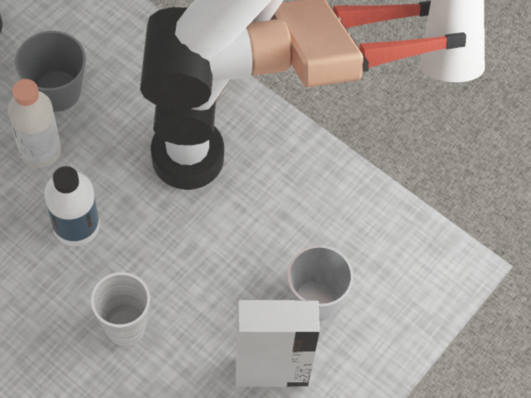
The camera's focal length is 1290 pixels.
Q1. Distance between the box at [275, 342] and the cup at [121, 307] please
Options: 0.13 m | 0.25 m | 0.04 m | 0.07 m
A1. 0.25 m

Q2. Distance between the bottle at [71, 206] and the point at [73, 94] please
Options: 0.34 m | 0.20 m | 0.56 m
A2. 0.20 m

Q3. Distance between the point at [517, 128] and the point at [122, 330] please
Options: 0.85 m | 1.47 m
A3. 1.47 m

